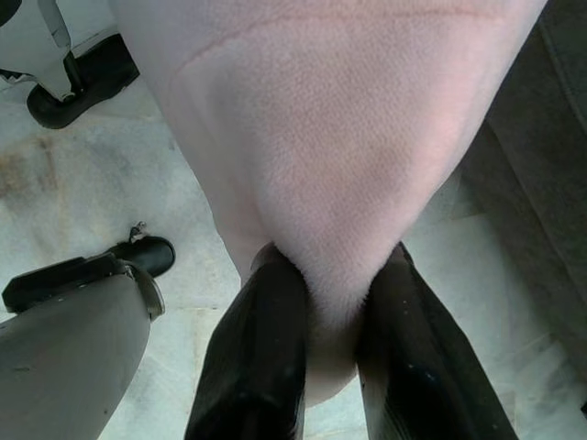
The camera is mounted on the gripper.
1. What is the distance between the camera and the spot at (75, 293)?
Measured from the camera, the spot at (75, 293) is 10.0 in away.
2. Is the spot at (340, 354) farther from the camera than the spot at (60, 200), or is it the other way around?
Comparing the spot at (60, 200) and the spot at (340, 354), the more distant object is the spot at (60, 200).
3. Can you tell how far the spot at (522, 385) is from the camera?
The estimated depth of the spot at (522, 385) from the camera is 34.4 in.
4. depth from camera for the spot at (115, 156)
Along the camera's viewing axis, the spot at (115, 156) is 23.5 in out.
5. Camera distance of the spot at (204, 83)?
The camera is separated from the spot at (204, 83) by 2.8 in.
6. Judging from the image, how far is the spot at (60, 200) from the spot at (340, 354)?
The spot at (340, 354) lies at a distance from the spot at (60, 200) of about 25.5 in.
